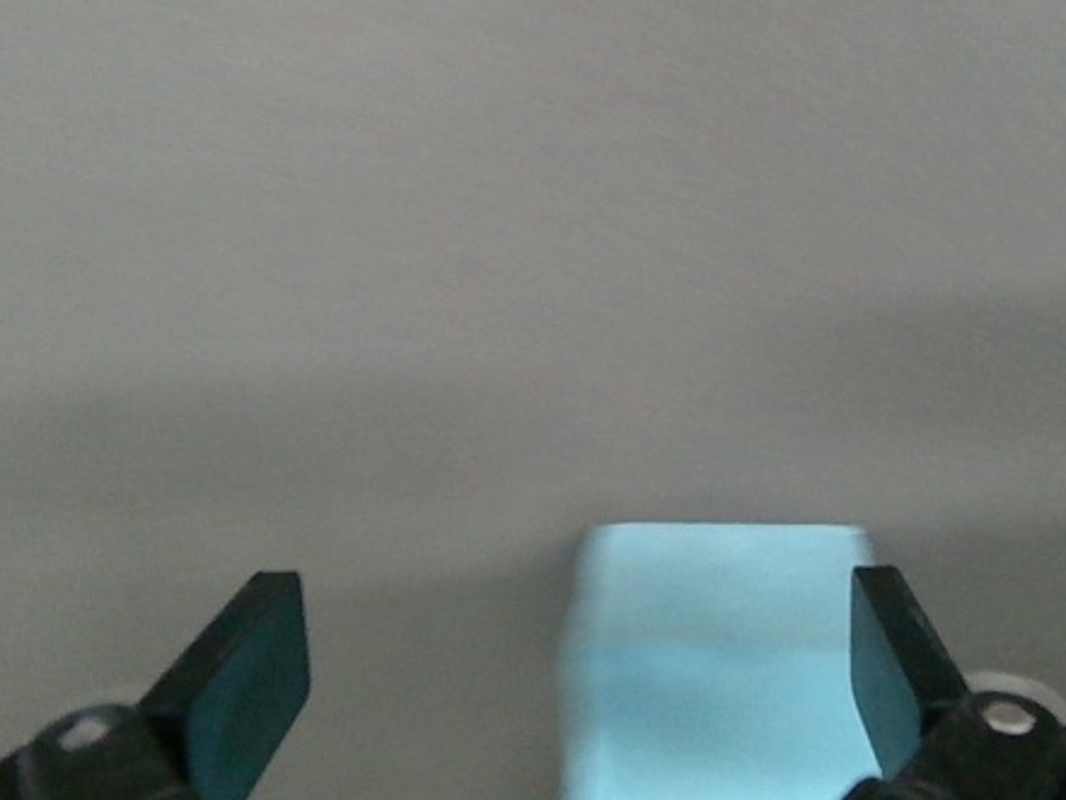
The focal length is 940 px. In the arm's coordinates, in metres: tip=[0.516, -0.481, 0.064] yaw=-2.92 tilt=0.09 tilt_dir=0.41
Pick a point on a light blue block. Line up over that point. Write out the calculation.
Light blue block: pixel (716, 735)
Where the gripper would land: (627, 485)
Error right in the image ~ 0.023 m
Error up in the image ~ -0.046 m
Image right, in the arm's axes = (cos(yaw), sin(yaw)) = (cos(-2.92), sin(-2.92)) = (-0.976, -0.220)
Image up, in the arm's axes = (-sin(yaw), cos(yaw)) = (0.220, -0.976)
Move = error right * image right + error up * image up = 0.023 * (-0.976, -0.220) + (-0.046) * (0.220, -0.976) = (-0.033, 0.040) m
New position = tip + move = (0.516, -0.481) + (-0.033, 0.040) = (0.483, -0.441) m
Length of the move = sqrt((-0.033)**2 + 0.040**2) = 0.052 m
Already lined up (within 0.02 m)? 0.052 >= 0.02, so no
